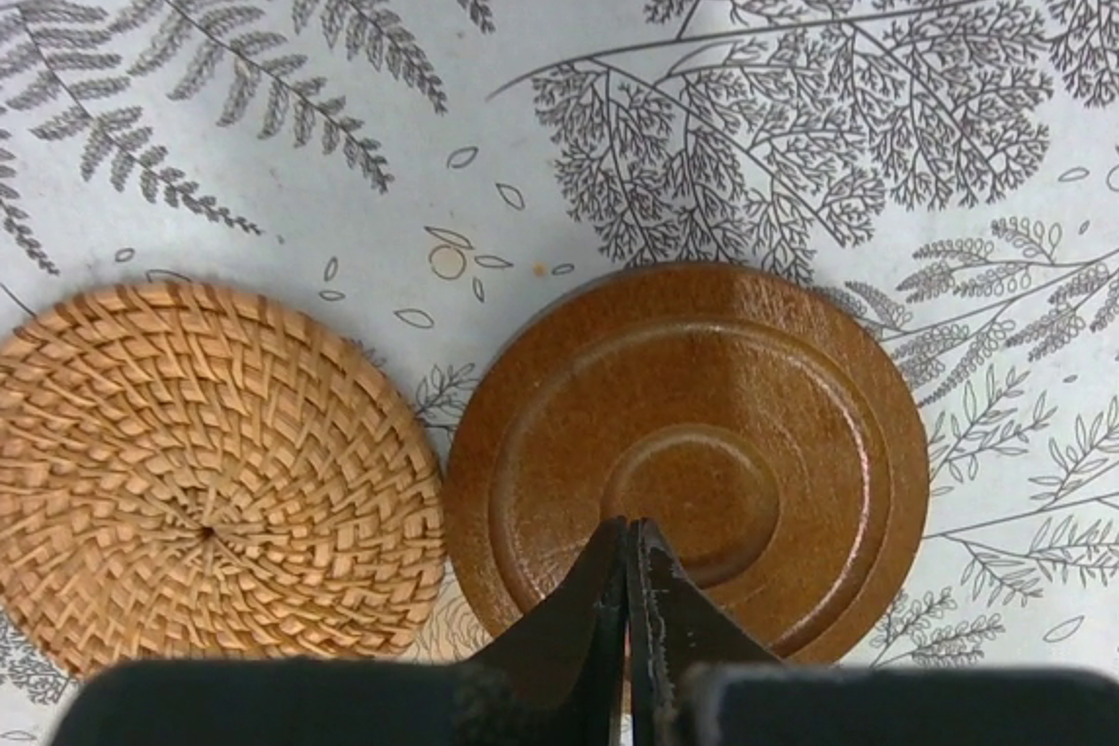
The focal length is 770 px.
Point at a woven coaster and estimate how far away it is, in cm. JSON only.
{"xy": [219, 481], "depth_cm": 16.7}
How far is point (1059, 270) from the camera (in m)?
0.172
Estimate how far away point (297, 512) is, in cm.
17.1
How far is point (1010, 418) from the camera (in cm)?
18.2
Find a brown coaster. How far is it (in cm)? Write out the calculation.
Pixel: (705, 399)
Edge pixels: (458, 436), (925, 475)
Size in pixels = √((925 - 458)² + (475 - 436)²) = 469 px
Real size ≈ 10.5 cm
Depth = focal length × real size / size in pixels = 770 × 10.5 / 469 = 17.2 cm
